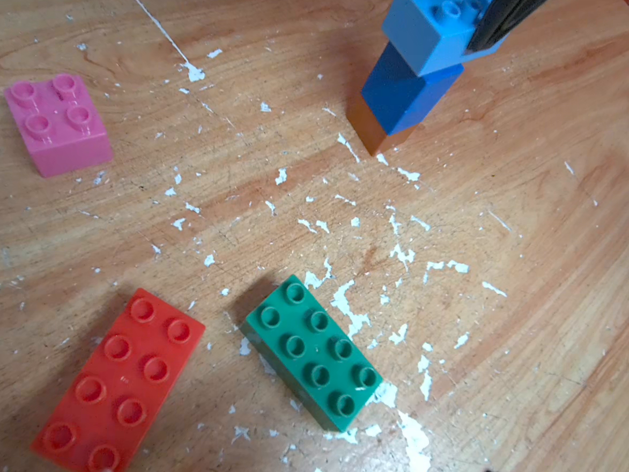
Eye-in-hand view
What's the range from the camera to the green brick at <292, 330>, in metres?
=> 0.16 metres
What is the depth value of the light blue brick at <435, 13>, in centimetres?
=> 16 centimetres
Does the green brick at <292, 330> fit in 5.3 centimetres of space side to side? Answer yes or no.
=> Yes
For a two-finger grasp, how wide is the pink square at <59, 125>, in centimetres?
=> 3 centimetres
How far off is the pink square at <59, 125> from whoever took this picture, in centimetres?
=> 16 centimetres
